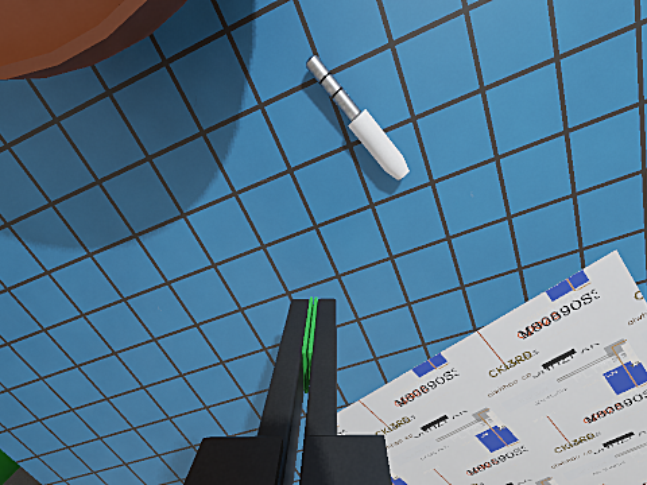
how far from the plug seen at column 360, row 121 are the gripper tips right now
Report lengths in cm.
8.7

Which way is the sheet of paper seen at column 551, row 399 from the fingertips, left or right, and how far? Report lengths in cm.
15.0 to the right

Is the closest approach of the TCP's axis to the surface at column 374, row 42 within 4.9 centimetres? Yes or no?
no

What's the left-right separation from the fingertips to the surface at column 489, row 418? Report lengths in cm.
11.4 to the right

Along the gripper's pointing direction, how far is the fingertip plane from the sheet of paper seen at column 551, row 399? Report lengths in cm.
2.5

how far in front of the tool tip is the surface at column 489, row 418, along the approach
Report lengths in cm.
2.7

